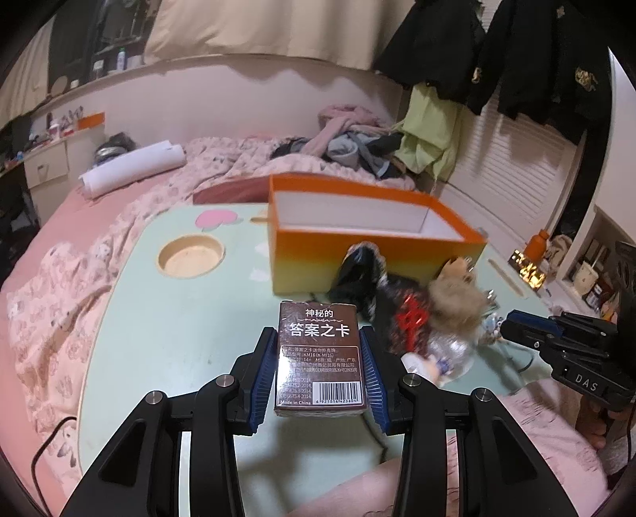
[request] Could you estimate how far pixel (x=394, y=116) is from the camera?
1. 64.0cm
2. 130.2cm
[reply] 2
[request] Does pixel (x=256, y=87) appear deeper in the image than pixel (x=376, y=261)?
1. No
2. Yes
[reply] 2
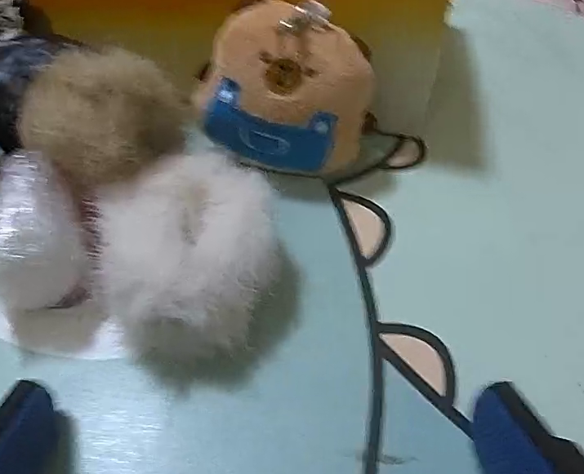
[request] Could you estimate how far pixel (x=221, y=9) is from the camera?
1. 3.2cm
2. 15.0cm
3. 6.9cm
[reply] 2
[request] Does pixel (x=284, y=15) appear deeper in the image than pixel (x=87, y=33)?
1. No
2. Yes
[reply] 1
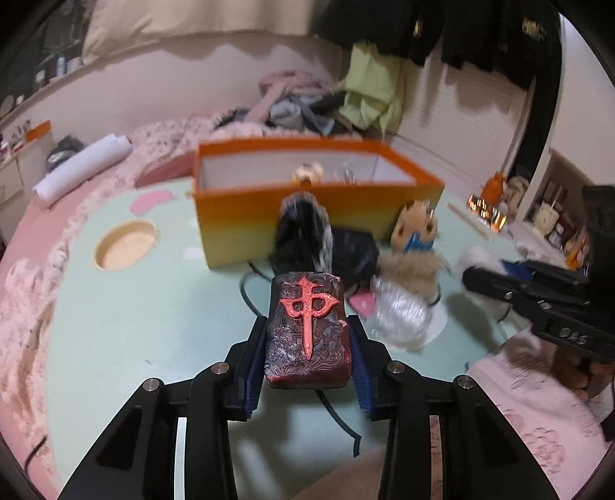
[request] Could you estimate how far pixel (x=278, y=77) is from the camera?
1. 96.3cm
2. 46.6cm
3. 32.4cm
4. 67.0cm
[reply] 1
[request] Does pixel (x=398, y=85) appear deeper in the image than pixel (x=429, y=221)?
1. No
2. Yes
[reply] 2
